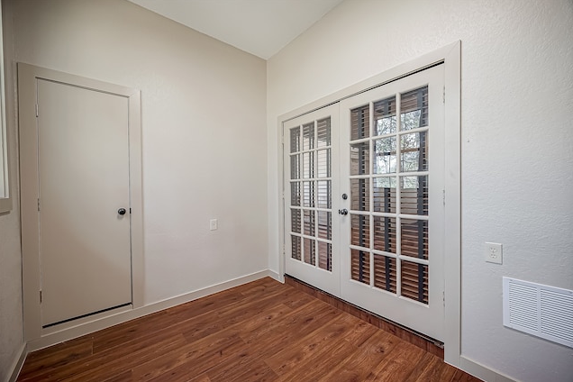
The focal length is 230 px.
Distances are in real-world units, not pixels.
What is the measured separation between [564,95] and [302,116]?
1.97m

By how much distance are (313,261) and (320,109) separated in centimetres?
168

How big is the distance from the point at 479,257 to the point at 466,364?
71 centimetres

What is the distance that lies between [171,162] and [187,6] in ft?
4.95

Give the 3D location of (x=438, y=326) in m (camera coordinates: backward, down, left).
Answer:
(-1.63, 0.96, -1.08)

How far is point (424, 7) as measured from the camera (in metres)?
1.66

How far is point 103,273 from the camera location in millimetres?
2006

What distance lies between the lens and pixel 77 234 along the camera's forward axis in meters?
1.89

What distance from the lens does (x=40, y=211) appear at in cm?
175

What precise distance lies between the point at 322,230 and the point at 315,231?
101 millimetres

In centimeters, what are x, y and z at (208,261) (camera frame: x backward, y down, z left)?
(-262, 81, 89)

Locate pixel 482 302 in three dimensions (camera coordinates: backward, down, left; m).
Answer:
(-1.43, 0.69, -1.22)

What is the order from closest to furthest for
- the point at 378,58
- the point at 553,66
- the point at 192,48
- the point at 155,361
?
1. the point at 553,66
2. the point at 155,361
3. the point at 378,58
4. the point at 192,48

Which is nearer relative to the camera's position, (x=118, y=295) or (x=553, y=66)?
(x=553, y=66)

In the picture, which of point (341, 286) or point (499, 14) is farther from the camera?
point (341, 286)

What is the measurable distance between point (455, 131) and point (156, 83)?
8.63 feet

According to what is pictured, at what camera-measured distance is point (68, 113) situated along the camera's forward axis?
1854 mm

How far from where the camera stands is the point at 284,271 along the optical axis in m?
2.92

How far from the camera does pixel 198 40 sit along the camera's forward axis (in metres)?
2.54

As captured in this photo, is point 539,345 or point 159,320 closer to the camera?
point 539,345

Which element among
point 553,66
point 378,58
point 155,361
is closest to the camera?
point 553,66

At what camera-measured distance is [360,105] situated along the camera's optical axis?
2.06 metres

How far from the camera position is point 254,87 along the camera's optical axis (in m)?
3.01
